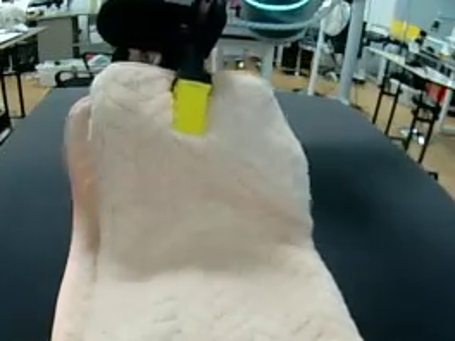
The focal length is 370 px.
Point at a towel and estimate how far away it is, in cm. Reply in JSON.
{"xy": [200, 321], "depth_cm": 23.2}
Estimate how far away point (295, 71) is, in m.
3.885
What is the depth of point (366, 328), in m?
0.263
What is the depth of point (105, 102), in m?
0.257
